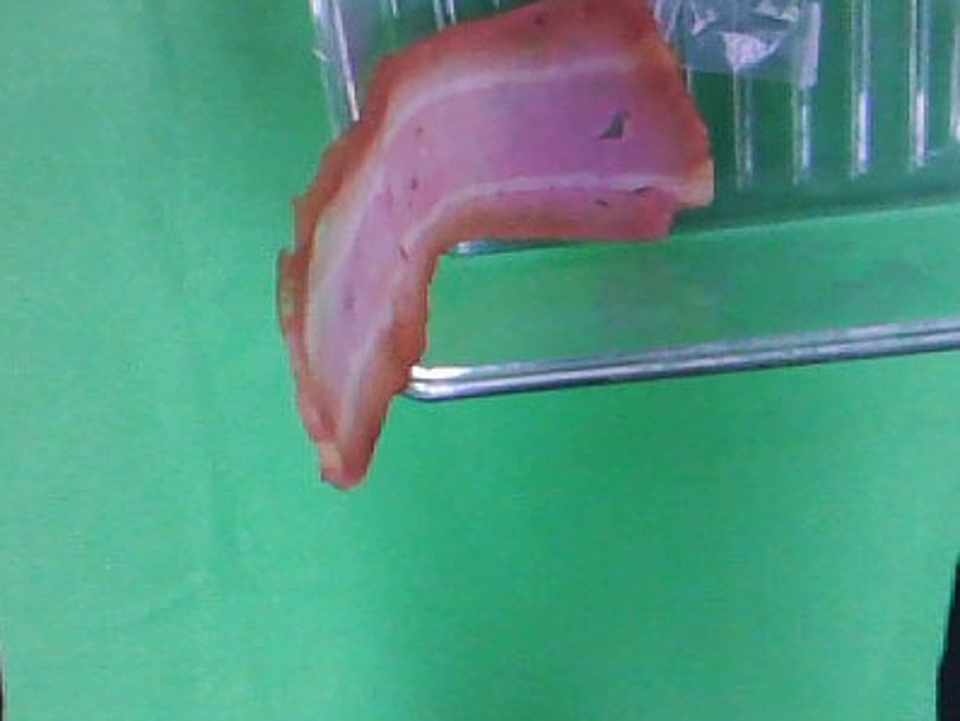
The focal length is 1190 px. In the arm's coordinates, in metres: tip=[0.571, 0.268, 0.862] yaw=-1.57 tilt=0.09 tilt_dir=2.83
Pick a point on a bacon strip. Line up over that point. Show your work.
Bacon strip: at (539, 121)
Spot straight below the gripper: (476, 212)
Error right in the image ≈ 0.012 m
Error up in the image ≈ 0.018 m
Image right, in the arm's axes = (cos(yaw), sin(yaw)) = (cos(-1.57), sin(-1.57)) = (0.001, -1.000)
Image up, in the arm's axes = (-sin(yaw), cos(yaw)) = (1.000, 0.001)
Move = error right × image right + error up × image up = 0.012 × (0.001, -1.000) + 0.018 × (1.000, 0.001) = (0.018, -0.012) m
Goal = tip + move = (0.571, 0.268) + (0.018, -0.012) = (0.589, 0.256) m
Length of the move = √(0.018² + (-0.012)²) = 0.022 m
Lined up before moving (within 0.02 m)? 0.022 ≥ 0.02, so no
